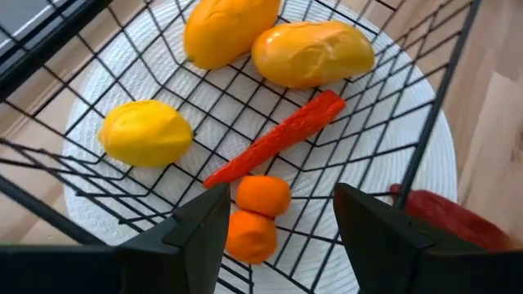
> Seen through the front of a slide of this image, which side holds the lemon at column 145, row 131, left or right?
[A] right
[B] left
B
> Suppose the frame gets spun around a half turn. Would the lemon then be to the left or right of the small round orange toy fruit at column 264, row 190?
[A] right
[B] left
A
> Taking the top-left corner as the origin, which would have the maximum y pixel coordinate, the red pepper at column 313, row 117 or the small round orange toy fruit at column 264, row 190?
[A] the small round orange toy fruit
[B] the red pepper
A
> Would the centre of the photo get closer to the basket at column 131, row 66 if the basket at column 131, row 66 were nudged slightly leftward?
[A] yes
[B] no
B
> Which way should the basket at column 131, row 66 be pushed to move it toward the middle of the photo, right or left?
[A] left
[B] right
B
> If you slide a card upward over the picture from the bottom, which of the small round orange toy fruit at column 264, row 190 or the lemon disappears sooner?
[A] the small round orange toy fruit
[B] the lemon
A
